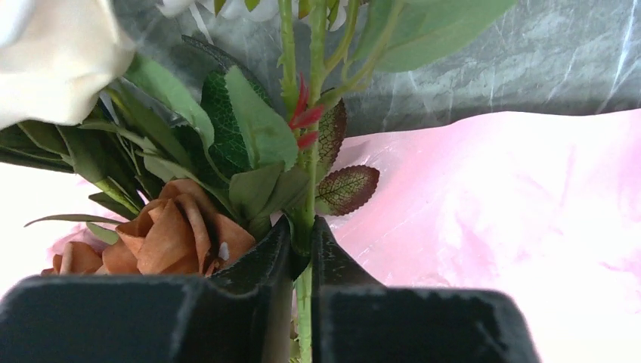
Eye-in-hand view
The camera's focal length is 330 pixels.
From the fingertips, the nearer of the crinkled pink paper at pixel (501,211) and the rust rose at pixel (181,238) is the rust rose.
